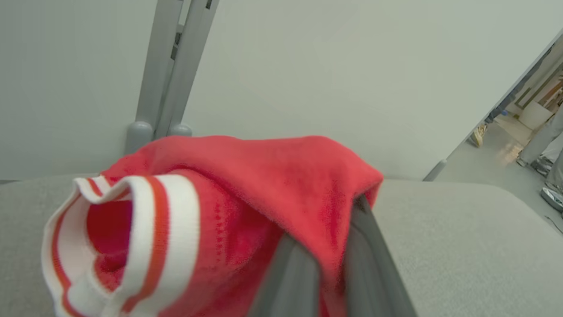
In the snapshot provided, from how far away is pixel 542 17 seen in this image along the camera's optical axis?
0.69 meters

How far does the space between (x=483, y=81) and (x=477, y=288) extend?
27.40 inches

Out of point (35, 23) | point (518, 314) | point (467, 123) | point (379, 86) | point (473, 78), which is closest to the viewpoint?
point (518, 314)

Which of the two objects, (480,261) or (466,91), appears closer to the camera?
(480,261)

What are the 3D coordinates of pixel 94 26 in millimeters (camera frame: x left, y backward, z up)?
(259, -428, 184)

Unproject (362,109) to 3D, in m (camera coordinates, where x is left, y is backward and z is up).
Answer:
(-0.206, -0.724, 0.124)

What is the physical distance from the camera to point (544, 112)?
10.545ft

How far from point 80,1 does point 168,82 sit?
0.16m

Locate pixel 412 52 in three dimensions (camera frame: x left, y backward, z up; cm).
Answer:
(-30.4, -64.0, 24.7)

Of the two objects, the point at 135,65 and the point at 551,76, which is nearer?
the point at 135,65

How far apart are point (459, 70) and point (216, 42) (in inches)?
25.21

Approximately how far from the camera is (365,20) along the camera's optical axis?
54.5cm

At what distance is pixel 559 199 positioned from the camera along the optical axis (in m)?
2.17

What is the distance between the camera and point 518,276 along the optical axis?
16.80 inches

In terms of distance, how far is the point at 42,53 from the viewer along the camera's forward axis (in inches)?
17.02

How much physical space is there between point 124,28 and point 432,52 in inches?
24.88

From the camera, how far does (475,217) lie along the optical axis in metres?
0.53

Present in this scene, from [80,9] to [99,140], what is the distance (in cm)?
23.1

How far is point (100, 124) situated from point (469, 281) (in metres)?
0.62

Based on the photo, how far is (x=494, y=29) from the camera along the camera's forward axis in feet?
2.20

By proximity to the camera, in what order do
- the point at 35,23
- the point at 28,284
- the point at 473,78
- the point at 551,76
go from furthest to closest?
the point at 551,76
the point at 473,78
the point at 35,23
the point at 28,284

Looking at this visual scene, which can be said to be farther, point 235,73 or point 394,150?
point 394,150

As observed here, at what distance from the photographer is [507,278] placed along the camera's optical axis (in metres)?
0.41
